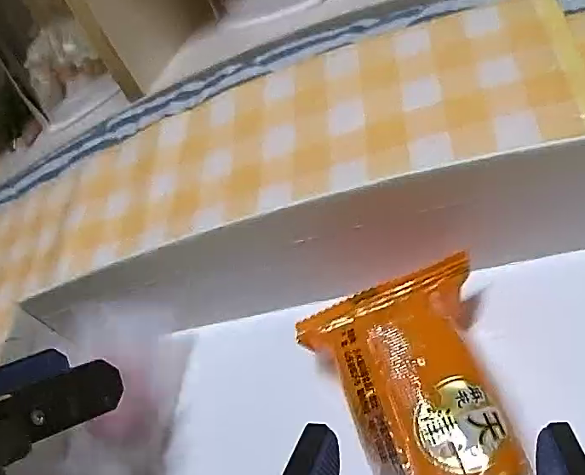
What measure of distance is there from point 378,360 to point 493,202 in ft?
0.20

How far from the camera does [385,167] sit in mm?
224

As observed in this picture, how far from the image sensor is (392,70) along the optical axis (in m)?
0.25

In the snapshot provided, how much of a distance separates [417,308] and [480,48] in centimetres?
15.0

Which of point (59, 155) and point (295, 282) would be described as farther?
point (59, 155)

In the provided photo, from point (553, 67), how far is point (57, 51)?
424mm

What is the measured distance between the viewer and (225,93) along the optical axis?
31.2 cm

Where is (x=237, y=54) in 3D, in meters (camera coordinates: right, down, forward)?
(-0.044, -0.129, 0.361)

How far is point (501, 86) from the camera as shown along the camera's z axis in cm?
21.5

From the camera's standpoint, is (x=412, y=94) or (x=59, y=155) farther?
(x=59, y=155)

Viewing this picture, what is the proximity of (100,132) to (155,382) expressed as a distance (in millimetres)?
236

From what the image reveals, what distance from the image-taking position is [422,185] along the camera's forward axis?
157mm

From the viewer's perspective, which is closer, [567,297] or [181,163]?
[567,297]

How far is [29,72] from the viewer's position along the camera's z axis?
46.3 centimetres

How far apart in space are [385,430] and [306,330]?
4.5cm

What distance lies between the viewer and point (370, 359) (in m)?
0.14

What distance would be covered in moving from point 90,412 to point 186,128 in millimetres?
195

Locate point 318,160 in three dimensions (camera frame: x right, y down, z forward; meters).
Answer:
(0.011, -0.036, 0.245)

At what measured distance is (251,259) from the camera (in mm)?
190

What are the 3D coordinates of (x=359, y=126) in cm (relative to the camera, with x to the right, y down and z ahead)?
(3.0, -5.2, 24.3)

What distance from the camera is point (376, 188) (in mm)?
161

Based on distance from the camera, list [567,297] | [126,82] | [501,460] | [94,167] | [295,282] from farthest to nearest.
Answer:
[126,82] → [94,167] → [295,282] → [567,297] → [501,460]

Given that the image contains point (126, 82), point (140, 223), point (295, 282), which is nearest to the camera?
point (295, 282)
